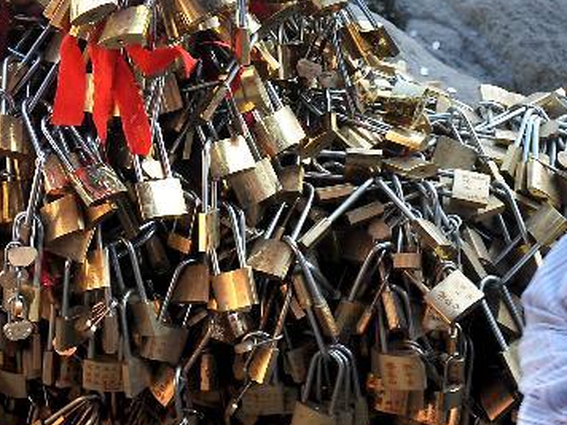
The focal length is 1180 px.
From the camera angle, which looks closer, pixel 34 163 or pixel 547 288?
pixel 547 288

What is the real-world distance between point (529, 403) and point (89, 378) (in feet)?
2.77

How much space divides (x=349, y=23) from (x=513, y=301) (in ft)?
1.94

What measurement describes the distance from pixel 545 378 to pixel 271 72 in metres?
0.91

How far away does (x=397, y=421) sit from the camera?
6.62 feet

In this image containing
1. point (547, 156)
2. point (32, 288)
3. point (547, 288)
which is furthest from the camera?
point (547, 156)

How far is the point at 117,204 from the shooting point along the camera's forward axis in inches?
73.1

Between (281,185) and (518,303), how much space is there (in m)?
0.44

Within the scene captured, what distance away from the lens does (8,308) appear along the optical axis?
1.88 meters

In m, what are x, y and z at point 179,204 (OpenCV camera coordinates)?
(-0.16, -0.01, 1.79)

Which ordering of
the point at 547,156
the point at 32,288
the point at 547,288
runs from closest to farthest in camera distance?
1. the point at 547,288
2. the point at 32,288
3. the point at 547,156

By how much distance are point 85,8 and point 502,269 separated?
843mm

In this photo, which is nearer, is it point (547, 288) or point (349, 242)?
point (547, 288)

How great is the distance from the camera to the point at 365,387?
1982 mm

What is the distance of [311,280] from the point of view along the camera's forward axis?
187 centimetres

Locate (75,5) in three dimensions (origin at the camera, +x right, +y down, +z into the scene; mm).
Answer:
(-306, -305, 1711)

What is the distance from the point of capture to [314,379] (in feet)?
6.33

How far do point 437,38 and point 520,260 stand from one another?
3573mm

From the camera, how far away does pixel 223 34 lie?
1859mm

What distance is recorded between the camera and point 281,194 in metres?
1.97

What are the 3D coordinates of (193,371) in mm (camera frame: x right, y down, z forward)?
(-148, 260, 1952)

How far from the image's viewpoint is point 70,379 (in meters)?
1.98

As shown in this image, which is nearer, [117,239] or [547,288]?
[547,288]
